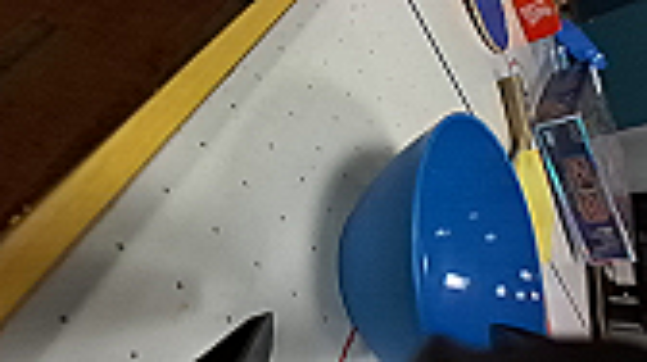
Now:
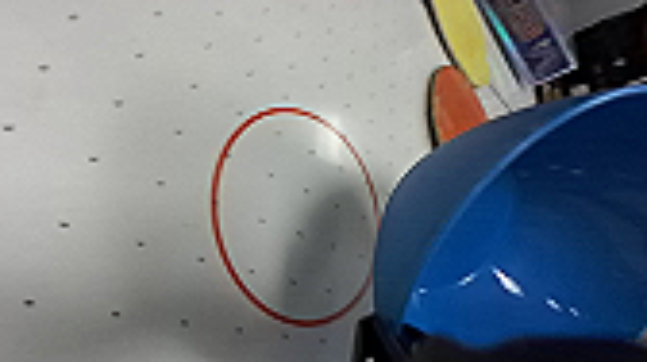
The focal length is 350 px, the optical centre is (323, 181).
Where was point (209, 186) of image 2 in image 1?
out of view
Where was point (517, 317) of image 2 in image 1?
out of view
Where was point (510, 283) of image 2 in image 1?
out of view
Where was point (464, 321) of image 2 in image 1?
out of view
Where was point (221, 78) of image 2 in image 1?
hidden
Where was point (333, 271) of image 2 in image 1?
out of view
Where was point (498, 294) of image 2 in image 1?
out of view
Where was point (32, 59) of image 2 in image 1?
[253, 256]
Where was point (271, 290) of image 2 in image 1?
out of view
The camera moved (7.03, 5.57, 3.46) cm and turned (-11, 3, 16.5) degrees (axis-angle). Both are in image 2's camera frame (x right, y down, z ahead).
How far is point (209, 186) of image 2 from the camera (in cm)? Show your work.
Same point in image 1: out of view, so can't triangulate
Depth ≈ 16.0 cm
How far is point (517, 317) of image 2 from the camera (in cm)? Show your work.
Same point in image 1: out of view, so can't triangulate
Depth ≈ 18.2 cm
